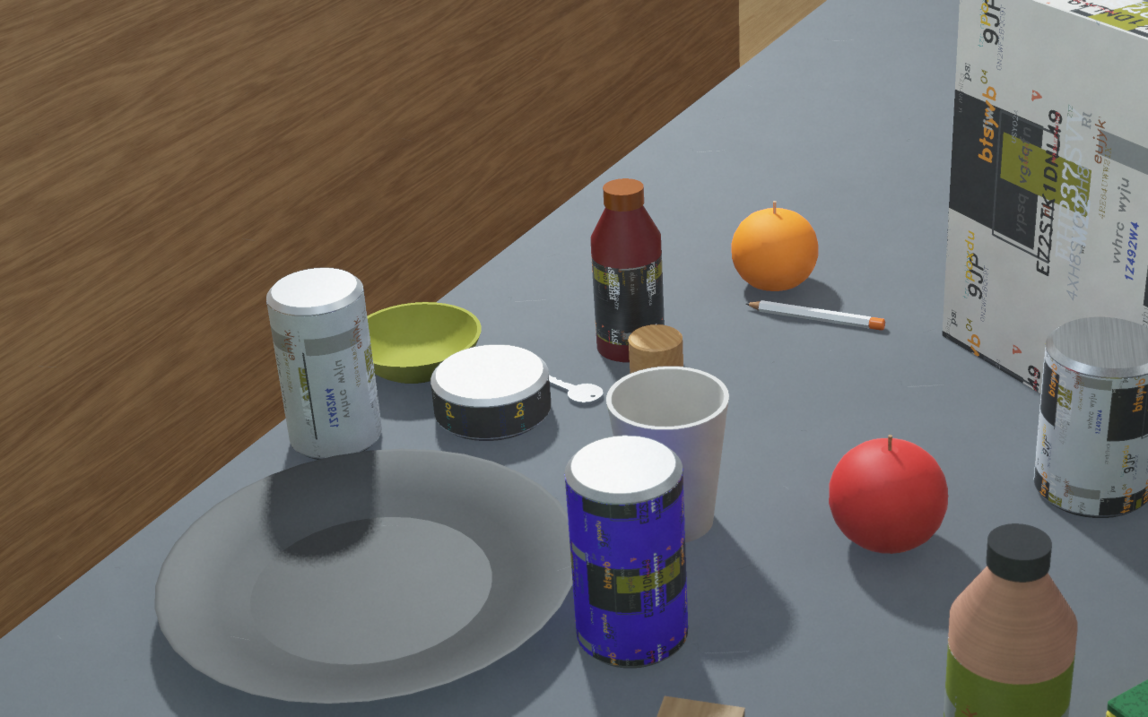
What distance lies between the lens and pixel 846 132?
1679 mm

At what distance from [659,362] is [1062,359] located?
0.966 ft

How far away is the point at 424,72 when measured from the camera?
6.254ft

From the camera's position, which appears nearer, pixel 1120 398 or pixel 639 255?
pixel 1120 398

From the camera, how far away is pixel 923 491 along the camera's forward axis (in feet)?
3.43

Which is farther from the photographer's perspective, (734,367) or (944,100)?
(944,100)

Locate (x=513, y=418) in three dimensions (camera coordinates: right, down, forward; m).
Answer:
(-0.043, 0.043, 1.216)

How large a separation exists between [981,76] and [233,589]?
1.994ft

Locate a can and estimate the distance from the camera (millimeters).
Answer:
(325, 362), 1173 millimeters

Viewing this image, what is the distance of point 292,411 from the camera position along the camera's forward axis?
3.943ft

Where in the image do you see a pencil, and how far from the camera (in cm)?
[819, 315], 134.6 cm

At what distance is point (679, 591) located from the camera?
3.243ft

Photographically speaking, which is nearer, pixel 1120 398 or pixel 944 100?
pixel 1120 398

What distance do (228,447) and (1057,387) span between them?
36.60 inches

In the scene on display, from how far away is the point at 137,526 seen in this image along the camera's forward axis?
5.386 ft

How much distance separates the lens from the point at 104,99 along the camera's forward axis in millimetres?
1492

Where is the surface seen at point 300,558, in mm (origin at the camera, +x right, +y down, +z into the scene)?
(-175, 128, 1108)

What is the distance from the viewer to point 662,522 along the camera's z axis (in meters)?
0.95

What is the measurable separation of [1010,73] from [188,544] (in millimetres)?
625
